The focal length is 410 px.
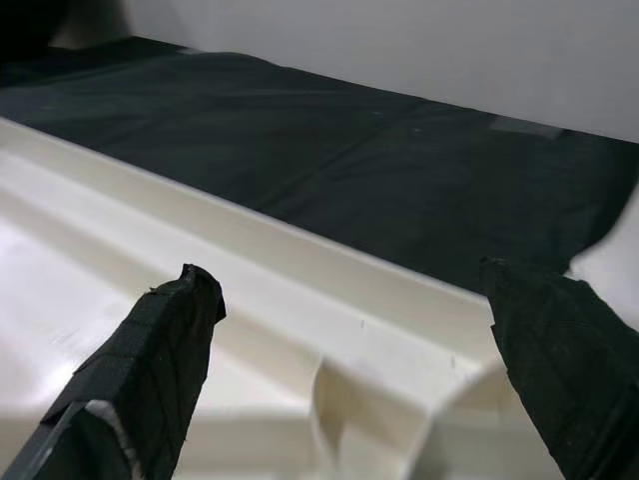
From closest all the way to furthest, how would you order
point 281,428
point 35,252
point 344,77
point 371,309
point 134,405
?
point 134,405
point 281,428
point 371,309
point 35,252
point 344,77

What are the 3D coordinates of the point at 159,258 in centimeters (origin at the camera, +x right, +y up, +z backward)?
(-9.6, -1.2, -23.9)

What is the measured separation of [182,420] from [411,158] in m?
0.32

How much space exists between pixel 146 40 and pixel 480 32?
708mm

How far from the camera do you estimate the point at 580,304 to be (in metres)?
0.07

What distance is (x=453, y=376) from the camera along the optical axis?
0.16m

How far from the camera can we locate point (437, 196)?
29.5 cm

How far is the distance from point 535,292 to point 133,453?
77 millimetres

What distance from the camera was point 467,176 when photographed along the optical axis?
32.5cm

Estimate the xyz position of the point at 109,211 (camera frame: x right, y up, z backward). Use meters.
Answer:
(-0.147, 0.019, -0.278)

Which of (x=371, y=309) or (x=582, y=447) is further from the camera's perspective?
(x=371, y=309)

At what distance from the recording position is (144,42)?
2.733 feet

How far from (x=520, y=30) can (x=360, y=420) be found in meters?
0.41

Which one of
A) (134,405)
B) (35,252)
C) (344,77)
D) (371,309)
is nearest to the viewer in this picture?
(134,405)

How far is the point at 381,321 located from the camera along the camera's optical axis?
0.613 feet

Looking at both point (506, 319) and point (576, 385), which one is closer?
point (576, 385)

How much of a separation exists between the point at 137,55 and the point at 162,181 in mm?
646

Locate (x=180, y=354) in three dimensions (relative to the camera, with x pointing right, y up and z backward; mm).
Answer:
(-27, -22, -77)

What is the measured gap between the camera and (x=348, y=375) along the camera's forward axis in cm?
15.5

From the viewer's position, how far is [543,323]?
0.08 m

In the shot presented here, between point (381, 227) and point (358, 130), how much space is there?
7.84 inches

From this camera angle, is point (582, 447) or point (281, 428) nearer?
point (582, 447)

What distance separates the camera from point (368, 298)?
19.4 centimetres
